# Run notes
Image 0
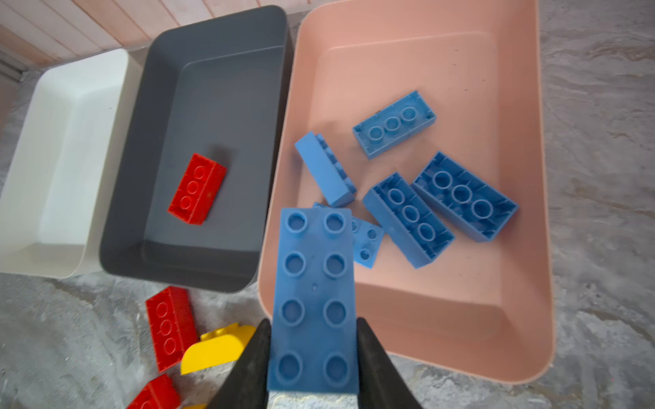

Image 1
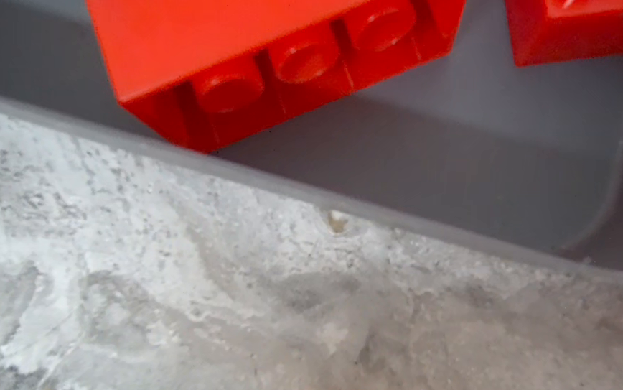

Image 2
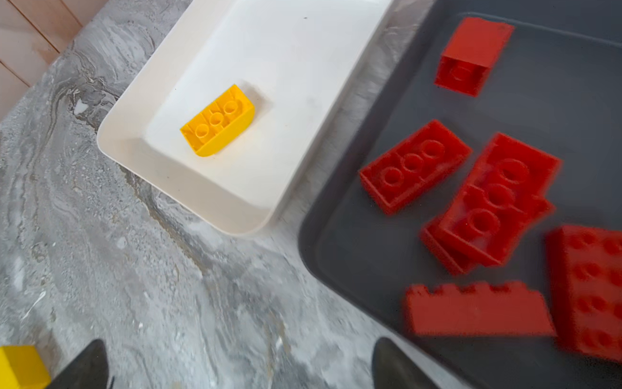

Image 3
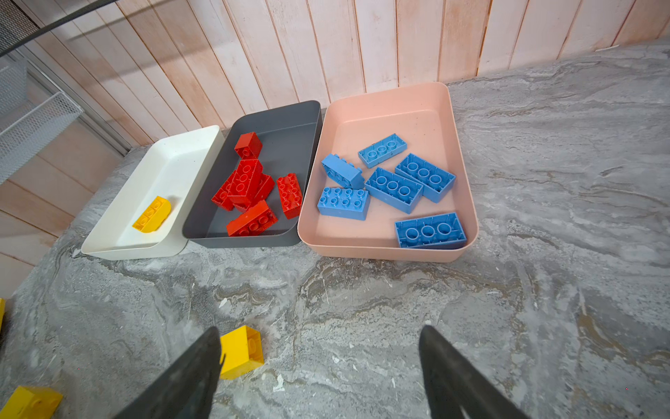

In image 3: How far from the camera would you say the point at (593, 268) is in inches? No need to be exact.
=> 8
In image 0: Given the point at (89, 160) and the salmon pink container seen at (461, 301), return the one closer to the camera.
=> salmon pink container seen at (461, 301)
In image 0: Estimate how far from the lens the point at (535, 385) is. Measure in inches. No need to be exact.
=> 6
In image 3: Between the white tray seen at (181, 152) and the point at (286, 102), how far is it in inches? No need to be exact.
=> 11
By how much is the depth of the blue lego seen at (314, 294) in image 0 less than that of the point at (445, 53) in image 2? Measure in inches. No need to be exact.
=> 7
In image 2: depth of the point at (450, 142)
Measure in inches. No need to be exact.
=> 10
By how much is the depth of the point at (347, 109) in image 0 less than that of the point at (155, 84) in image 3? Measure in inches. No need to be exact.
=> 12
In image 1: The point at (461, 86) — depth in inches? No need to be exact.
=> 4
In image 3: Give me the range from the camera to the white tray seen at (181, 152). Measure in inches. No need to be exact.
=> 22
